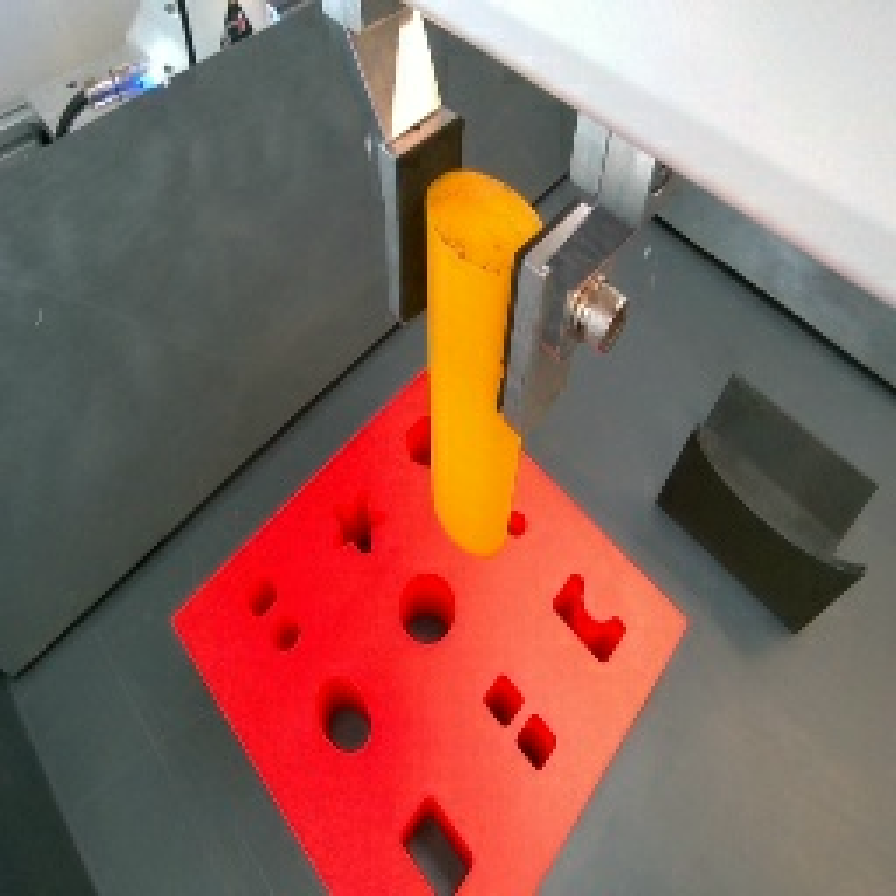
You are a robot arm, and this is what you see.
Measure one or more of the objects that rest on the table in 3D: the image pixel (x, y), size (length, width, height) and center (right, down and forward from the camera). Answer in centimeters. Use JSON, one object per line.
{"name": "black curved block", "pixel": [757, 491], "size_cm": [12.7, 12.1, 6.3], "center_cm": [25.0, 1.7, 41.9]}

